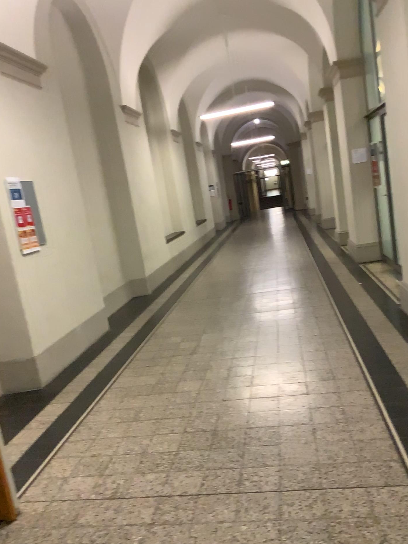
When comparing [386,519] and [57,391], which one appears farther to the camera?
[57,391]

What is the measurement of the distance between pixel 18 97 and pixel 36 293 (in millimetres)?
1784

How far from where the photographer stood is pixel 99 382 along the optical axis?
13.2 feet

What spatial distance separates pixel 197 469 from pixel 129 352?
2.32 meters

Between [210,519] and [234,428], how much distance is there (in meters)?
0.81

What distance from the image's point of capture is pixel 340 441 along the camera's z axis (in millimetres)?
2566

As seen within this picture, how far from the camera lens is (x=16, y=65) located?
4.21 metres

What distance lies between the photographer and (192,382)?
12.2 ft

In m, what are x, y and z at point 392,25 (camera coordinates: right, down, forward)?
(1.58, -2.05, 3.83)

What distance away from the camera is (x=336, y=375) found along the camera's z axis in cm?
339

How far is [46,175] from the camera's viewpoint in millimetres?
4568

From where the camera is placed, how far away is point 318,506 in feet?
6.87

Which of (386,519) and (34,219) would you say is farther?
(34,219)

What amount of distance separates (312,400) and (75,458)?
156cm

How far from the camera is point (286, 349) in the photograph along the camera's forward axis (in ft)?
13.4

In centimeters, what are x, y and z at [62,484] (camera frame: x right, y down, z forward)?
(-79, 119, 258)

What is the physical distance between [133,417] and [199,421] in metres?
0.50

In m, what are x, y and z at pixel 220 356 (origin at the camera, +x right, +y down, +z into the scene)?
(0.15, 0.76, 4.17)

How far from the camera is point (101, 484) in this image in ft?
8.28

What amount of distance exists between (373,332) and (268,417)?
140 cm

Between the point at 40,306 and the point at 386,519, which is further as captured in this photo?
the point at 40,306
